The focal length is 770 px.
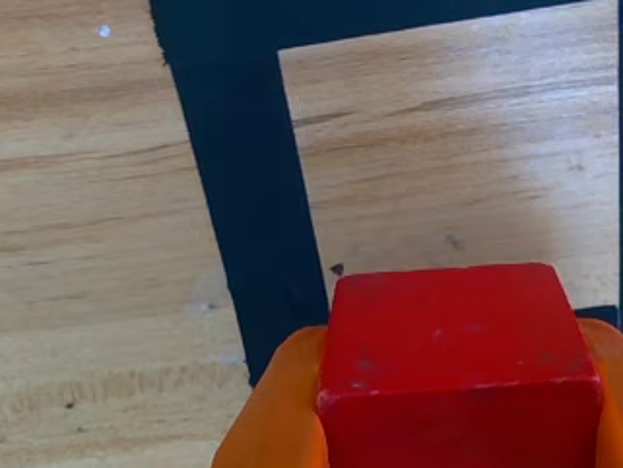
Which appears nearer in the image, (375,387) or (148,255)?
(375,387)

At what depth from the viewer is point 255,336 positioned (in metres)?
0.166

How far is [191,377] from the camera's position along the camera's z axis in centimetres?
17.1

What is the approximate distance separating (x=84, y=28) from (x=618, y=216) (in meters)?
0.107

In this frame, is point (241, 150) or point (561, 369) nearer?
point (561, 369)

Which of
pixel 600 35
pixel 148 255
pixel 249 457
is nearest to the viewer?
pixel 249 457

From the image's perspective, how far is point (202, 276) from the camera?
0.530ft

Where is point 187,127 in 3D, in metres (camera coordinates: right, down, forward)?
(-0.023, -0.020, 0.151)

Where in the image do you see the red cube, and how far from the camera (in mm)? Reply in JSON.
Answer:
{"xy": [459, 391], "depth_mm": 106}

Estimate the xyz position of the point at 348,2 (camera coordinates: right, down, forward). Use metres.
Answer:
(0.007, -0.041, 0.140)

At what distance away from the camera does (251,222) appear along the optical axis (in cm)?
15.7

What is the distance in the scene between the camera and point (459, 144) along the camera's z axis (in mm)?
148

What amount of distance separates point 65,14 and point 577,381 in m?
0.109

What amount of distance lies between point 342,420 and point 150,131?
0.234 feet

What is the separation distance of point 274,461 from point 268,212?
0.210 feet

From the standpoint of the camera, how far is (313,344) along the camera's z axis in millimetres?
132

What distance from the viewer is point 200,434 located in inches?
6.92

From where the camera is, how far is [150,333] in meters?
0.167

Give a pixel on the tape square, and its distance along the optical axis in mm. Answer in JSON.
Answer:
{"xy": [241, 129], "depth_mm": 150}
